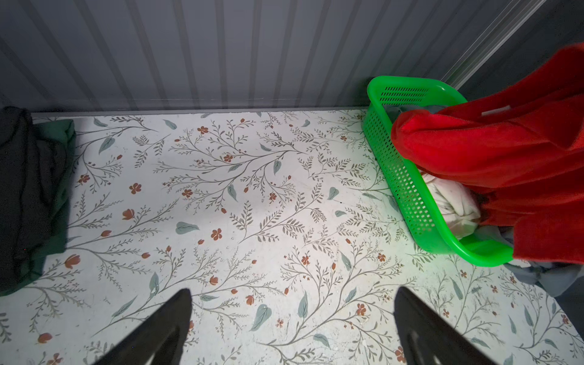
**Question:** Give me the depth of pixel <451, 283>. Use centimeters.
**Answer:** 36.6 cm

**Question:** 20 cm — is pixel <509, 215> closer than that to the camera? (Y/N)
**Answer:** N

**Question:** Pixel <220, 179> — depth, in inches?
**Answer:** 14.0 in

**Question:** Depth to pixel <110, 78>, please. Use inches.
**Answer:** 13.5 in

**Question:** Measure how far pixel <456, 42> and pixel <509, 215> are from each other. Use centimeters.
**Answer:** 39.6 cm

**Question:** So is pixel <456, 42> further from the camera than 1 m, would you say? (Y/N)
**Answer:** N

